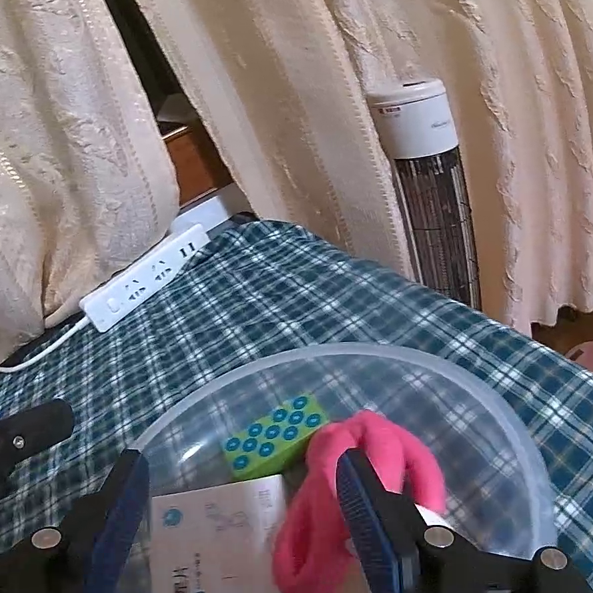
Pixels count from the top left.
To swap the places of the green brick at (259, 451) and the white power strip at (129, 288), which way in the image must the white power strip move, right or left?
Answer: Right
Sweeping sideways from the photo's centre, which direction gets you to the edge without ever passing the white power strip, left or right?
Answer: Right
For which would a laser rangefinder at the camera measure a shorter light flight time: the green brick at (259, 451) or the white power strip?
Answer: The green brick
